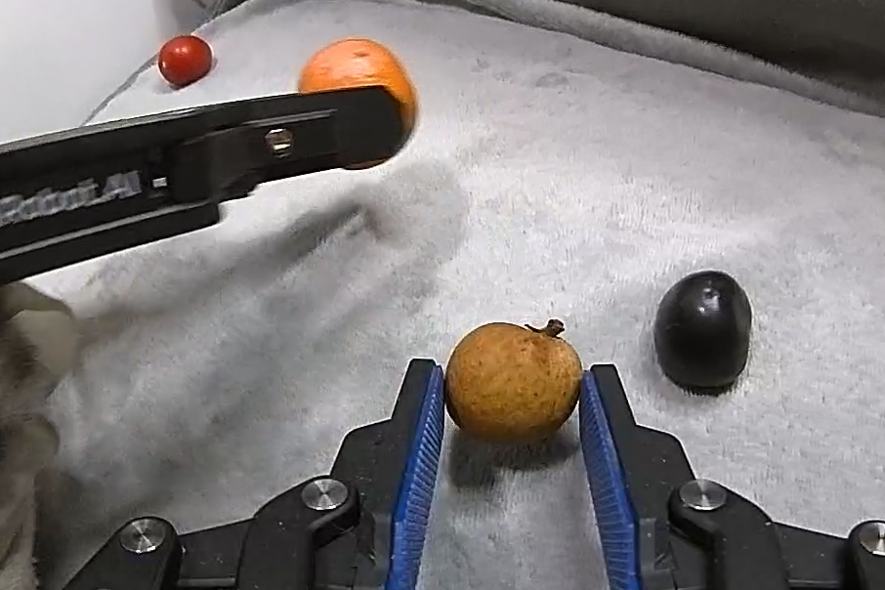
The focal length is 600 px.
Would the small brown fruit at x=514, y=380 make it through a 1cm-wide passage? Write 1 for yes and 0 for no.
0
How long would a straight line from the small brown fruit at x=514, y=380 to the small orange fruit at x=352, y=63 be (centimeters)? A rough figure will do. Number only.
9
